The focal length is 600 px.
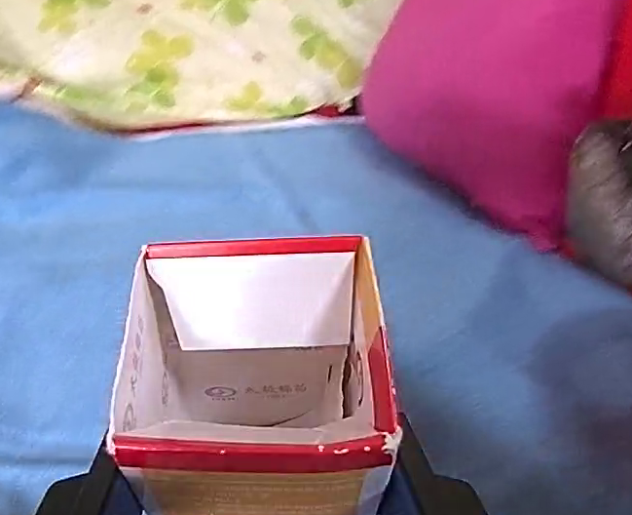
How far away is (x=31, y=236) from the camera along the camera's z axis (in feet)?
1.632

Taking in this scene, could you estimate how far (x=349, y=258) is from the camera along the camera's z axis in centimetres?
11.8

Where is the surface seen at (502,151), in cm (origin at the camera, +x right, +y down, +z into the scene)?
(17.7, -9.9, 53.9)

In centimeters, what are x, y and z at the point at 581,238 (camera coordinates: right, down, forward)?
(8.9, -0.7, 18.6)

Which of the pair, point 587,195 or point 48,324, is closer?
point 587,195

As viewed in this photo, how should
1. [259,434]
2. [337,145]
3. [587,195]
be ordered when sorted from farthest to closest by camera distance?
1. [337,145]
2. [587,195]
3. [259,434]

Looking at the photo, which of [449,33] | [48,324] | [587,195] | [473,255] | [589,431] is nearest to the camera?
[587,195]

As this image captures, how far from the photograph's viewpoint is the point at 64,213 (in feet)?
1.756

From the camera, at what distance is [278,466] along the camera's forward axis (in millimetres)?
89

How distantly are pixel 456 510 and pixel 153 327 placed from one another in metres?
0.070

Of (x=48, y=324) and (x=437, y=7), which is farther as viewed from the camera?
(x=437, y=7)

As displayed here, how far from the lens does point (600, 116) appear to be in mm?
472

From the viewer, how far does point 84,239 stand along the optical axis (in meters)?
0.493

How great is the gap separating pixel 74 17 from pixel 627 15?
716 millimetres

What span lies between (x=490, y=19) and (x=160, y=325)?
539 millimetres

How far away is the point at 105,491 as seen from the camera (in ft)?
0.279

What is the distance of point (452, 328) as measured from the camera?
41.8 centimetres

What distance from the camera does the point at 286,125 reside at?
0.802 m

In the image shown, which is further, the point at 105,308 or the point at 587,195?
the point at 105,308

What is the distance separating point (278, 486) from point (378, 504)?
0.021 metres

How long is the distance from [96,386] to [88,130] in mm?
439

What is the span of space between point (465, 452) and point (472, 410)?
3.6 cm

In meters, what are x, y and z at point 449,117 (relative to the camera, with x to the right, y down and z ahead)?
(0.137, -0.141, 0.586)
